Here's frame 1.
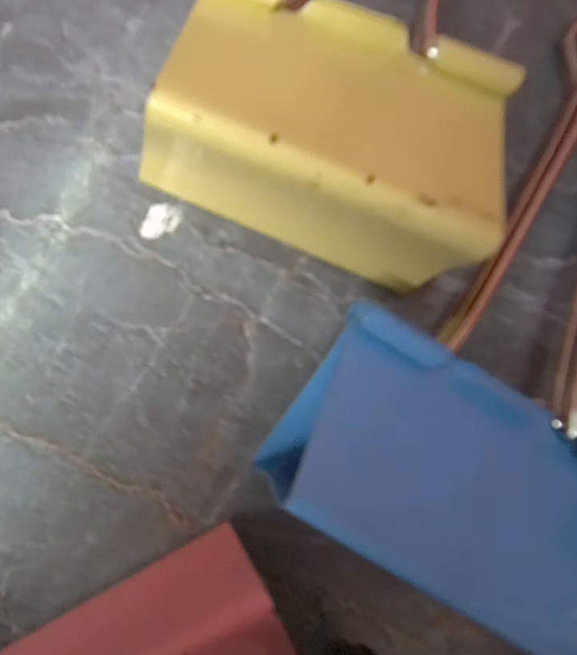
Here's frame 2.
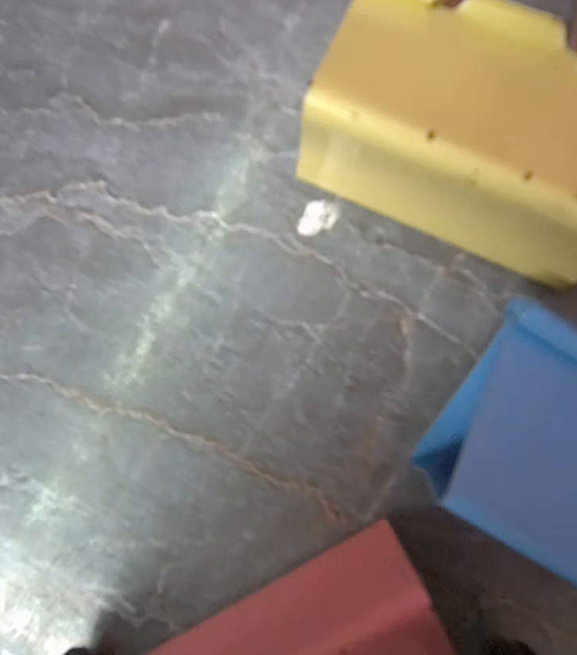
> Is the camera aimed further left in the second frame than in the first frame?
yes
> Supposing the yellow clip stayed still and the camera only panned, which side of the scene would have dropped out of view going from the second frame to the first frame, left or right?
left
